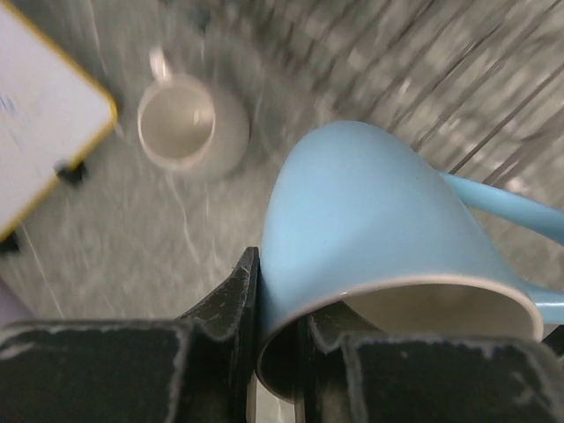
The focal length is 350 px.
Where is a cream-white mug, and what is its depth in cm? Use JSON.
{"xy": [192, 123], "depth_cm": 39.0}
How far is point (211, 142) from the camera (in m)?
0.297
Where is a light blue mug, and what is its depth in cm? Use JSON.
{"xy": [371, 229], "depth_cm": 9.0}
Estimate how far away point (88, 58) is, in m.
0.420
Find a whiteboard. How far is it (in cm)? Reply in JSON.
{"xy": [55, 112], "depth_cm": 37.8}
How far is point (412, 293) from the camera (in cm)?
14.5
